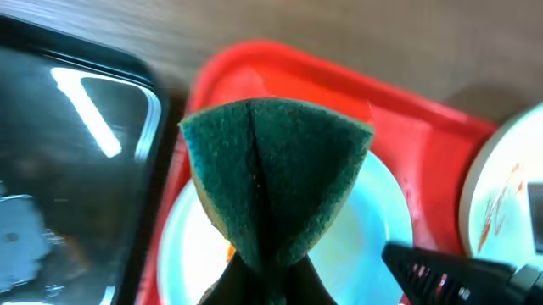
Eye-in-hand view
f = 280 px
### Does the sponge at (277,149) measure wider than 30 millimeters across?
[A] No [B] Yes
B

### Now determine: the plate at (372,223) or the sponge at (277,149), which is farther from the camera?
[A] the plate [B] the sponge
A

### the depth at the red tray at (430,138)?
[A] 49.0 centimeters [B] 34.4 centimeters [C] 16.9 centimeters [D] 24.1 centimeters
D

